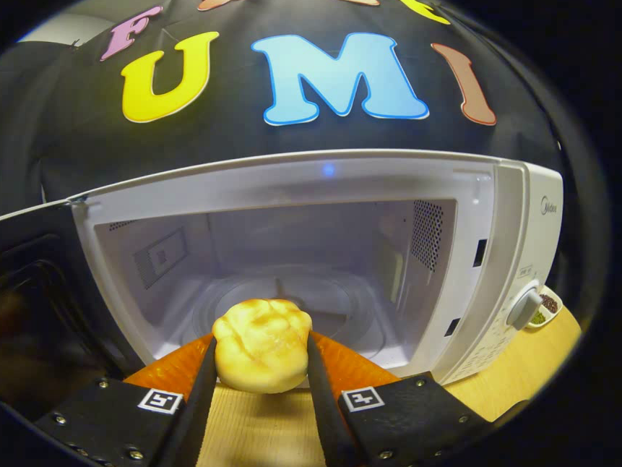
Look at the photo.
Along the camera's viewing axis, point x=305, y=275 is 14.4 in out.
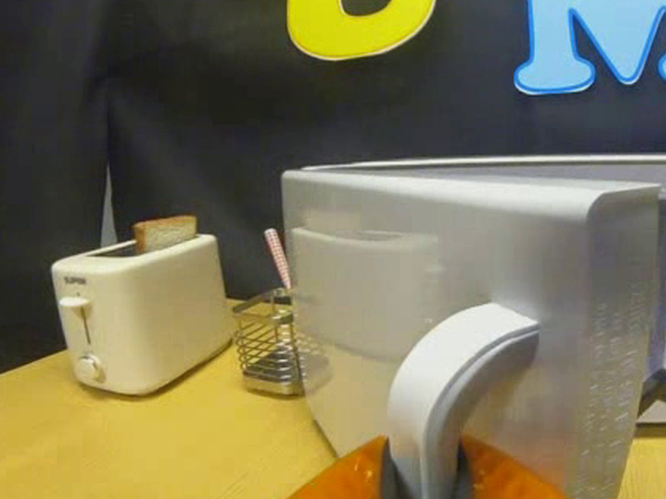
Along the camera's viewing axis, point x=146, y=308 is 20.3 in out.
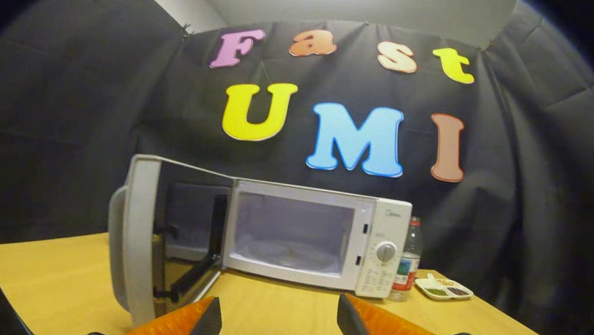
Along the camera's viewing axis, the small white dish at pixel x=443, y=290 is 17.8 in out.
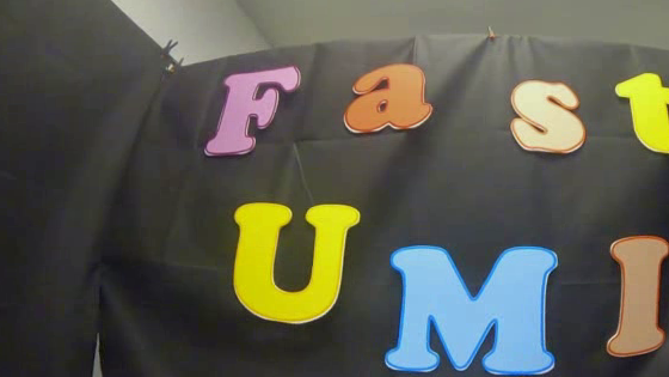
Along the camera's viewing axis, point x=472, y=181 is 31.7 in out.
